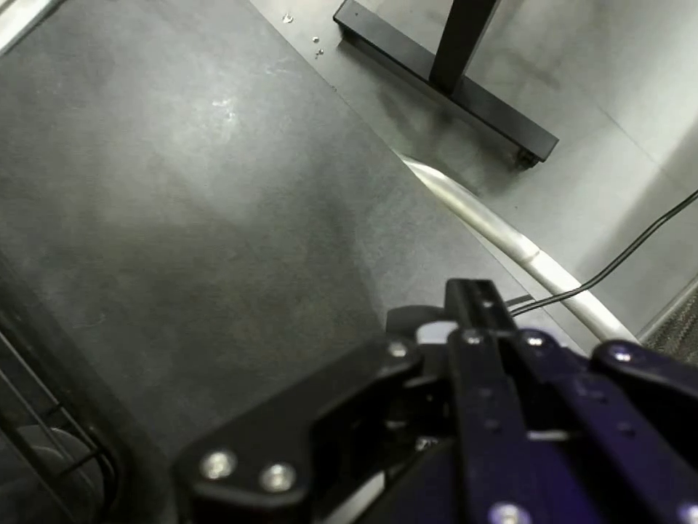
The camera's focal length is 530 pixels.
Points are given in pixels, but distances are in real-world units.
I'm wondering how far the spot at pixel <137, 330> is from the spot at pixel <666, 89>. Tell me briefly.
Roughly 140 centimetres.
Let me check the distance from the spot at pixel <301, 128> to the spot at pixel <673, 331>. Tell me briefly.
They're about 126 centimetres apart.
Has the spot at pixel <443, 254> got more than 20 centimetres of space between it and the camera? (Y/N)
Y
